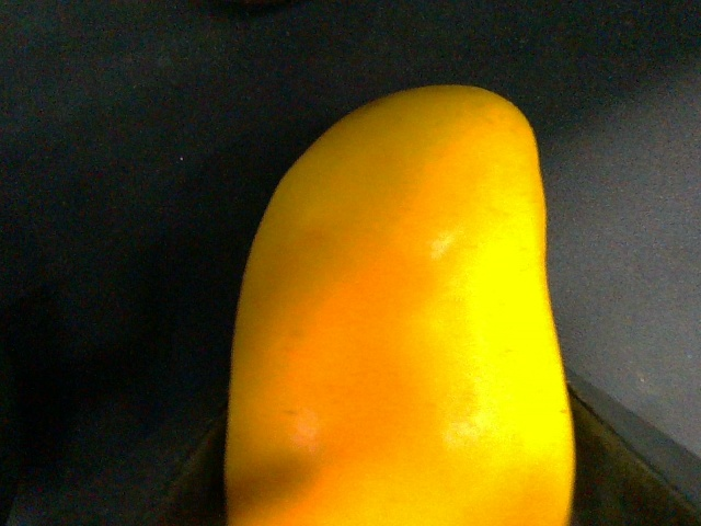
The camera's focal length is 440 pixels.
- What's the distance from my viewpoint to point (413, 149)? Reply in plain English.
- The distance from the camera to point (413, 149) is 6.8 centimeters.
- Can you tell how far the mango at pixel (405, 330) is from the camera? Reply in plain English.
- The picture puts the mango at pixel (405, 330) at a depth of 6.3 centimeters.
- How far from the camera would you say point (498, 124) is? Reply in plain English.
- The distance from the camera to point (498, 124) comes out to 7.1 centimeters.
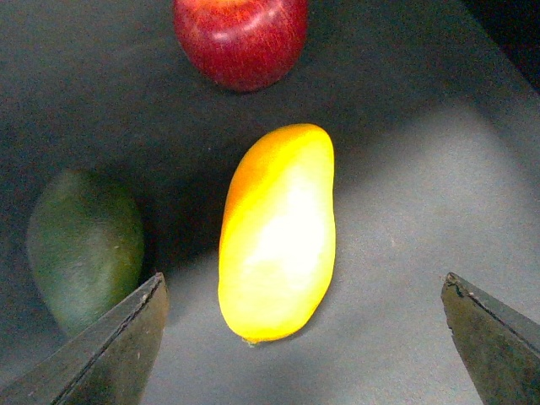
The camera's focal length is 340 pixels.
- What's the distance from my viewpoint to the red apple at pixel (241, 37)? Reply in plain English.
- The distance from the camera to the red apple at pixel (241, 37) is 17.3 centimeters.
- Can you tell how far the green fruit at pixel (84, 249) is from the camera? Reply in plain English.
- The picture puts the green fruit at pixel (84, 249) at a depth of 16.5 centimeters.
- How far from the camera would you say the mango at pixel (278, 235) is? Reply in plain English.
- The distance from the camera to the mango at pixel (278, 235) comes out to 15.6 centimeters.
